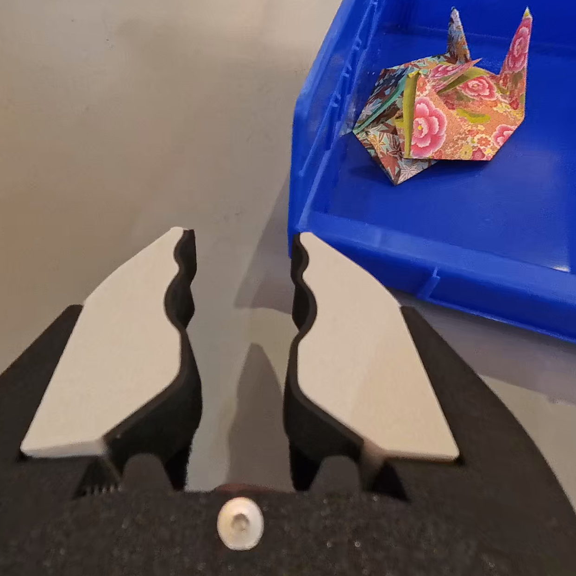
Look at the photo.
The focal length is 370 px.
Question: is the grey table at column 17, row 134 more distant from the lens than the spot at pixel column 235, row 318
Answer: Yes

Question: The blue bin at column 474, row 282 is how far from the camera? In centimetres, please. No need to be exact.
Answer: 16

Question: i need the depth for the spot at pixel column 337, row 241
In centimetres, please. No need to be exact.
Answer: 17

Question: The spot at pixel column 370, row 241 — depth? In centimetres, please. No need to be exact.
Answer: 17

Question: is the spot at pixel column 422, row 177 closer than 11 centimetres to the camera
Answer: No

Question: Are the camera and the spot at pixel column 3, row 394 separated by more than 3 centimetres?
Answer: Yes

